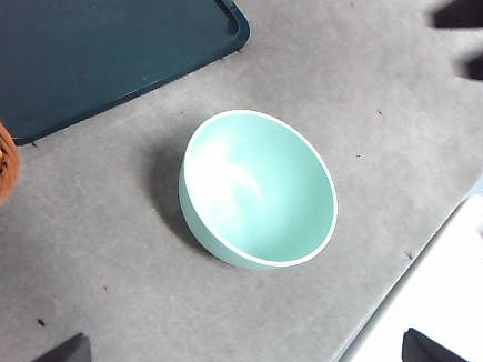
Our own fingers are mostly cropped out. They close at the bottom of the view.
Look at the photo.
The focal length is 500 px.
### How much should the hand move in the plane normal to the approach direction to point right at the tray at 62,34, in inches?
Go 5.6 inches left and 2.8 inches up.

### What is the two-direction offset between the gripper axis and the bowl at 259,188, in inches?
It's 0.3 inches right and 1.9 inches down.

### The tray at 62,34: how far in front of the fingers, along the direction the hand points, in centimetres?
30.7 centimetres forward.

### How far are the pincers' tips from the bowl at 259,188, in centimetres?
The bowl at 259,188 is 30.1 centimetres away.

